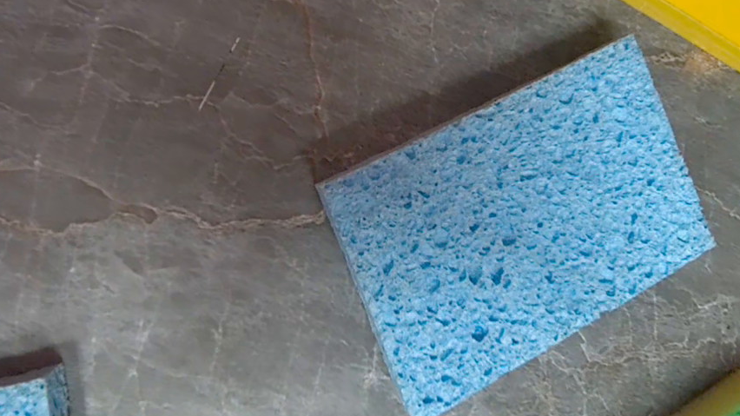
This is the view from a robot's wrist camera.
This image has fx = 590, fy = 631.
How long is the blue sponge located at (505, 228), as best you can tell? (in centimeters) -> Best guess, 11.9 centimeters.
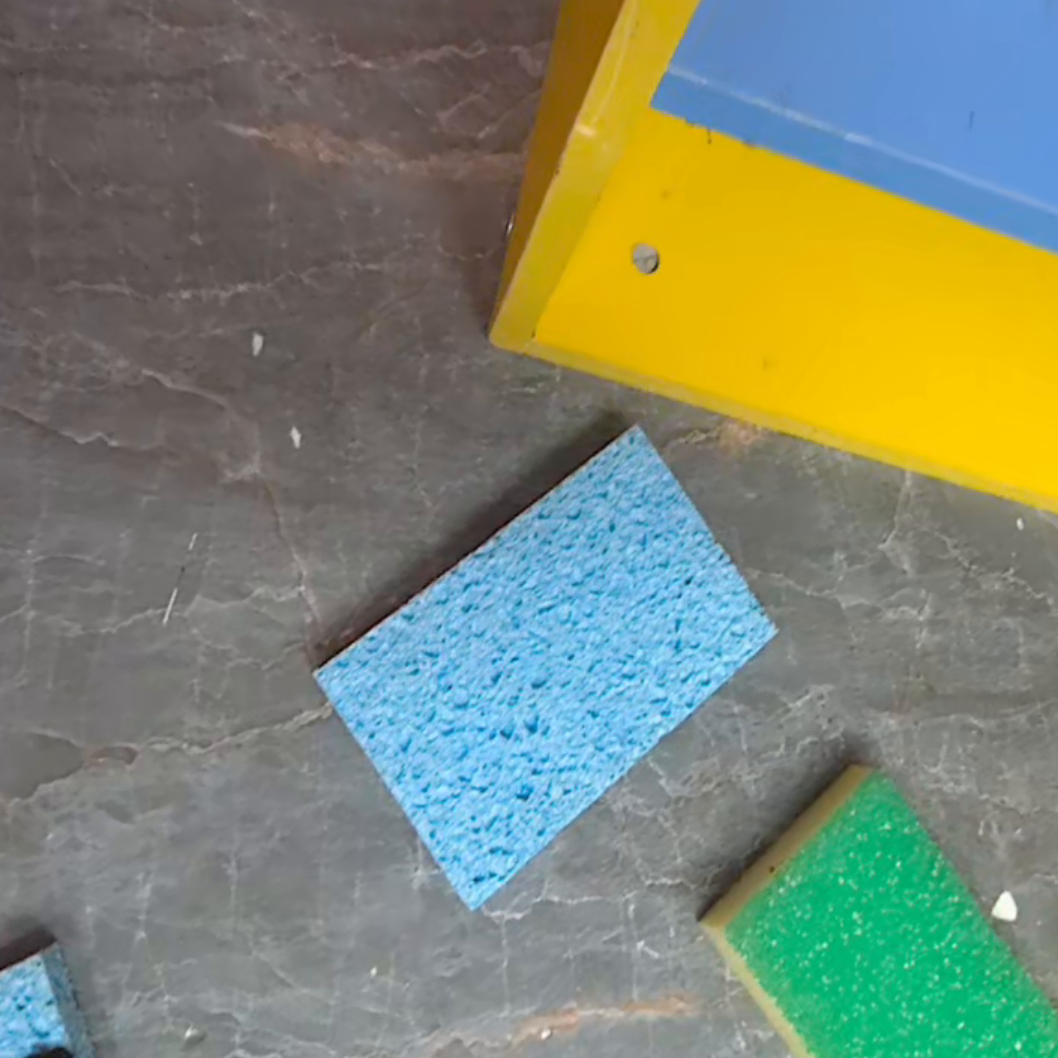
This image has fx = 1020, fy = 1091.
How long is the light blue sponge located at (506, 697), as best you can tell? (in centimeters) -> Best guess, 11.9 centimeters.
